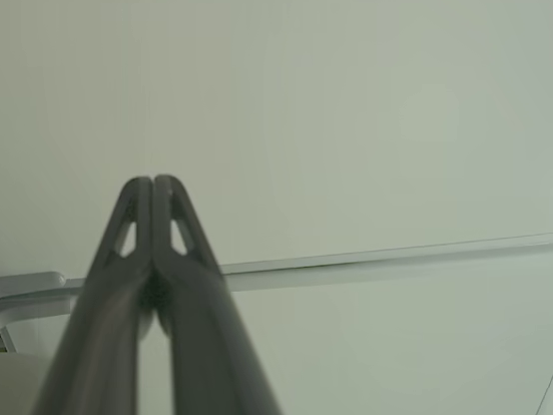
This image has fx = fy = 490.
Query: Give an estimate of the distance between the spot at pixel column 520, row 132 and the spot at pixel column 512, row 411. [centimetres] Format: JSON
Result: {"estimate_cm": 79.1}
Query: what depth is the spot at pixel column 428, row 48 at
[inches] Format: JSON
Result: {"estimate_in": 27.7}
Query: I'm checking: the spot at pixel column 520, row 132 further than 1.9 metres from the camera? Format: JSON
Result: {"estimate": false}
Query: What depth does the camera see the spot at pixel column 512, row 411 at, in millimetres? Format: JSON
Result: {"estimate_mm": 1319}
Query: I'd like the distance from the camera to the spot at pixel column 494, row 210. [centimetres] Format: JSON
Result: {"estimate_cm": 92.1}
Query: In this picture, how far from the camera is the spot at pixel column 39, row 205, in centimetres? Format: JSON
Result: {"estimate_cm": 76.6}
